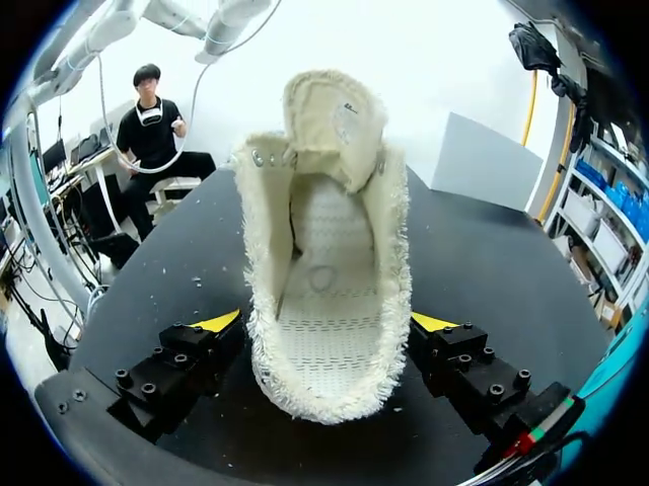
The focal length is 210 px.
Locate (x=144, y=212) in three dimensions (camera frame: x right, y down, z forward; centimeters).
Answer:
(-107.5, -16.9, 92.7)

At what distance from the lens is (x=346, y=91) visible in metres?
0.121

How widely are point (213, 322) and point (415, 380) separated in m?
0.116

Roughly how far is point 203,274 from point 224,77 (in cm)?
169.1

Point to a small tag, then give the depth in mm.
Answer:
[350, 106], 128 mm

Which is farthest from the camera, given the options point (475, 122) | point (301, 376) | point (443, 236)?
point (475, 122)

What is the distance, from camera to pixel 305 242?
0.588 ft

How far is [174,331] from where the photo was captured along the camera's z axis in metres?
0.066

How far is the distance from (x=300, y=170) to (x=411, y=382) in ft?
0.583

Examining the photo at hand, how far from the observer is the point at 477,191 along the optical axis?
0.324m

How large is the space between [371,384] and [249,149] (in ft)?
0.420

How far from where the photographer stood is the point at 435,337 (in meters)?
0.070

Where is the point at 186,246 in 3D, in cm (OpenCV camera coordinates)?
(-13.3, 0.6, 17.3)

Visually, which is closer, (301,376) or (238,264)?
(301,376)

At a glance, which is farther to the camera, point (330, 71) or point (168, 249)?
point (168, 249)

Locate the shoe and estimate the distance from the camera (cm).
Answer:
(325,294), 13.9 cm

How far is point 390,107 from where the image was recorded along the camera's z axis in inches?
49.43

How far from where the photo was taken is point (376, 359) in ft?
0.240

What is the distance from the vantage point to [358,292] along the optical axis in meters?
0.141
